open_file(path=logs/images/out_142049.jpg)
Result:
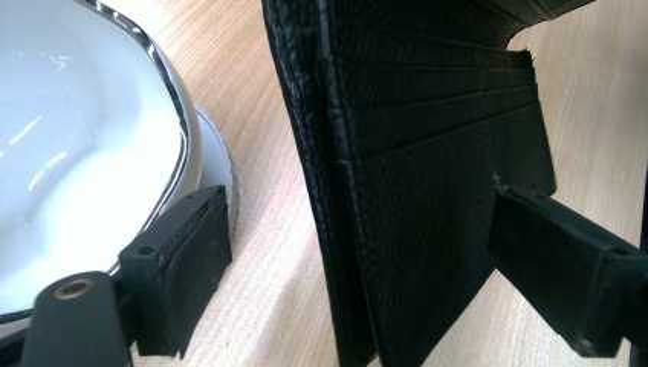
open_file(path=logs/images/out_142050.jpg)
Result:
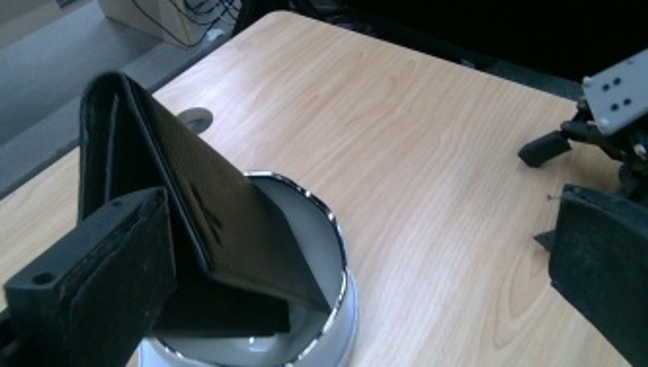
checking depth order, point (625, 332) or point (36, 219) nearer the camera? The closer one is point (625, 332).
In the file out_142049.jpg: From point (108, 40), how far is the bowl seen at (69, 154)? The distance is about 75 millimeters.
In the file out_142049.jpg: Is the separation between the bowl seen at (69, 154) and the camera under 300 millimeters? yes
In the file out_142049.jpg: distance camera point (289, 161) About 211 millimeters.
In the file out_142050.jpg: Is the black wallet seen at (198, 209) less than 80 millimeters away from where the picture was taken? no
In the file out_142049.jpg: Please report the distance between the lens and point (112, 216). Looks like 177 millimeters.
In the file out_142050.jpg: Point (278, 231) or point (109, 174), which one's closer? Point (109, 174) is the nearer one.
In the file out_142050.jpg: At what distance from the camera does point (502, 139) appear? That's 433 millimeters.
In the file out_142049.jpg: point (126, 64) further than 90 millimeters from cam yes
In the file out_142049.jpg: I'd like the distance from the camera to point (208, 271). Maybe 83 millimeters.
